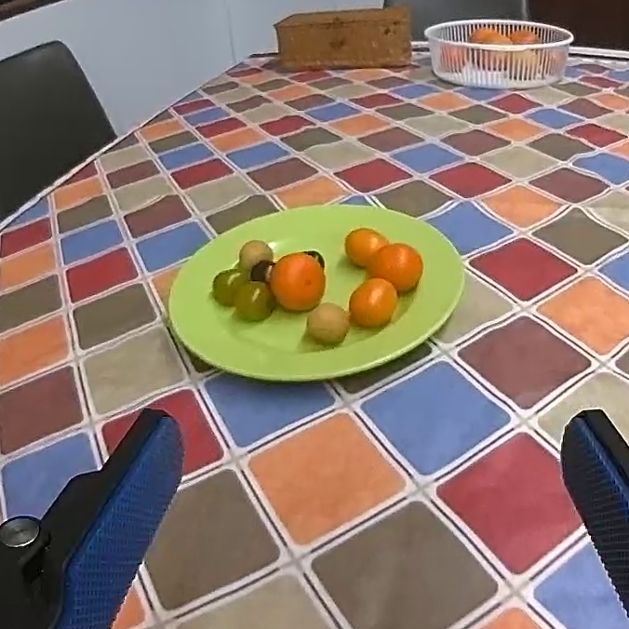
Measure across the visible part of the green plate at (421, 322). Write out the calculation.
Real size ≈ 22.0 cm
Edge pixels: (165, 302), (464, 284)
Size in pixels = √((464 - 165)² + (302 - 284)²) = 300 px
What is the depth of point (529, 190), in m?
0.567
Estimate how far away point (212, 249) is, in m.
0.470
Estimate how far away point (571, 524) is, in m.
0.254
